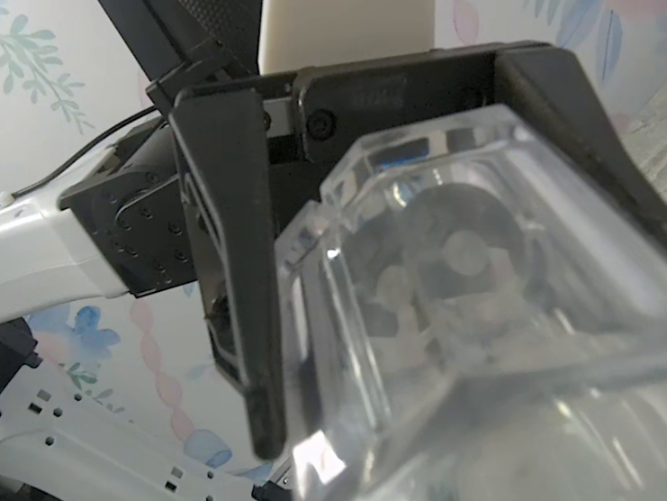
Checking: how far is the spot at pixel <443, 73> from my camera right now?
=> Roughly 151 mm.
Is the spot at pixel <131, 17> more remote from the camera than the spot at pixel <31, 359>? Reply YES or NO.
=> NO.
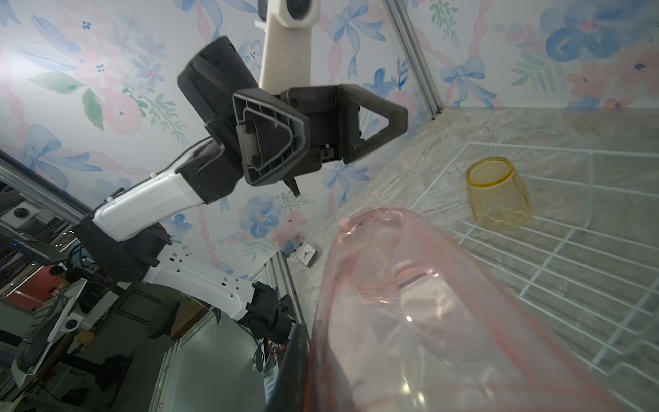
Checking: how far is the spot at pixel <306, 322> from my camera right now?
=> Roughly 551 mm.
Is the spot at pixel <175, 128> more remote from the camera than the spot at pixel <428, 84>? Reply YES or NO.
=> NO.
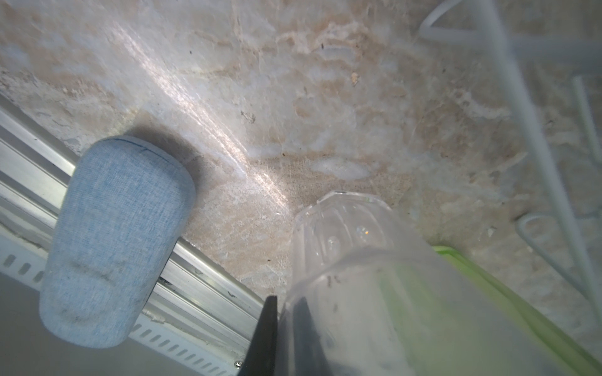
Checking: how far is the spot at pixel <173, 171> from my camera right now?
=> Roughly 114 mm.
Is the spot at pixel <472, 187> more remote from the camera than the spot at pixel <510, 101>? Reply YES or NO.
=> YES.
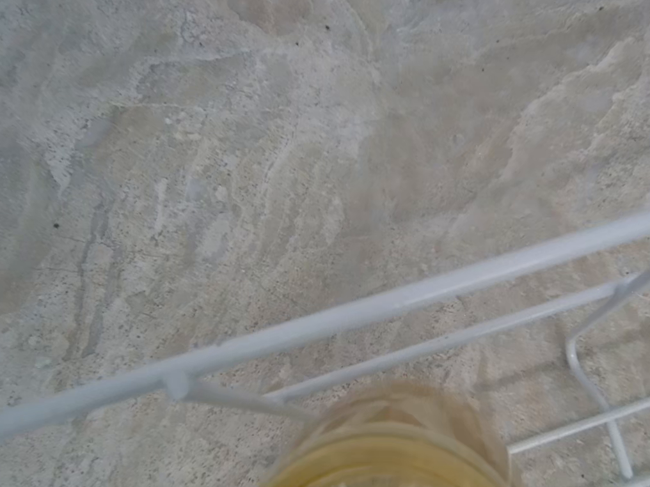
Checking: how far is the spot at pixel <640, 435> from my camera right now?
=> Roughly 155 mm.
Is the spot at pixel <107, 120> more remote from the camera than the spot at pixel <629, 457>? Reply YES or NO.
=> YES.
